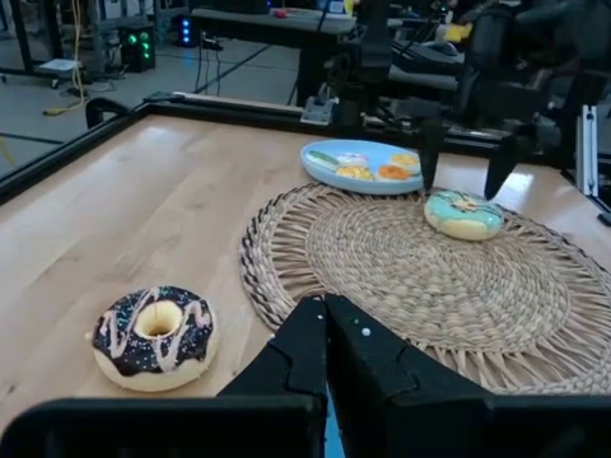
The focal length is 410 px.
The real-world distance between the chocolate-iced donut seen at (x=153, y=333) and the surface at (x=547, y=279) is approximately 36 centimetres.
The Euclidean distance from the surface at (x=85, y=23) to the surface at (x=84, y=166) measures 449 centimetres.
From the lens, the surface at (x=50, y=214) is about 41 centimetres away.
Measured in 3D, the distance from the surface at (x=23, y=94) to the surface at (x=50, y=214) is 391 centimetres.
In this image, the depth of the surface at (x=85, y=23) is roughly 404 centimetres.
